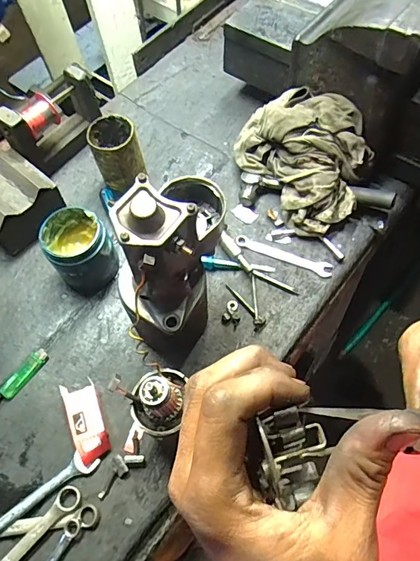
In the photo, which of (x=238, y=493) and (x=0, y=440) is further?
(x=0, y=440)

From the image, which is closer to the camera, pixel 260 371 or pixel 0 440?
pixel 260 371

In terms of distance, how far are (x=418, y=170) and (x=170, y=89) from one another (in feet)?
1.729

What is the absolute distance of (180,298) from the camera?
50.4cm

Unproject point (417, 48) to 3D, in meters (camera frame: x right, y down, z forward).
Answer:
(0.243, -0.271, 0.493)

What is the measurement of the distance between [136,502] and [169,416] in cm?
15.2

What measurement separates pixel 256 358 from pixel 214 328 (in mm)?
427

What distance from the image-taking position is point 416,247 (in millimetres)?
1642

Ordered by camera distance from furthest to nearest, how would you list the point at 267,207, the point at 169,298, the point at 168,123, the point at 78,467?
the point at 168,123 > the point at 267,207 > the point at 78,467 > the point at 169,298

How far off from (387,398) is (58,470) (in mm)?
1180

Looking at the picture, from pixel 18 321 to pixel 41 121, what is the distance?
1.066ft

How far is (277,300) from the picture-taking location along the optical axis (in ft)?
2.135

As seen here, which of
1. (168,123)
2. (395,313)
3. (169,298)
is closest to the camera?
(169,298)

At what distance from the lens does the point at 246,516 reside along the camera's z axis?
0.176 metres

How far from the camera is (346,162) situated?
0.656 m

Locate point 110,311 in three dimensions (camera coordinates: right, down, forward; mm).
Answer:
(-155, 49, 653)

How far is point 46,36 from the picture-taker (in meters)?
1.151

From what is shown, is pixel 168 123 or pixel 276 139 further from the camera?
pixel 168 123

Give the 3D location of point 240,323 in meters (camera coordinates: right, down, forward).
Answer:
(0.047, 0.065, 0.638)

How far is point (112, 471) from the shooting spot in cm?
55.1

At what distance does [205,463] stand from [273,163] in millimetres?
603

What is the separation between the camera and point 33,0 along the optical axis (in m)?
1.067

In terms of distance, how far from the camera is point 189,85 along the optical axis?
90.3cm
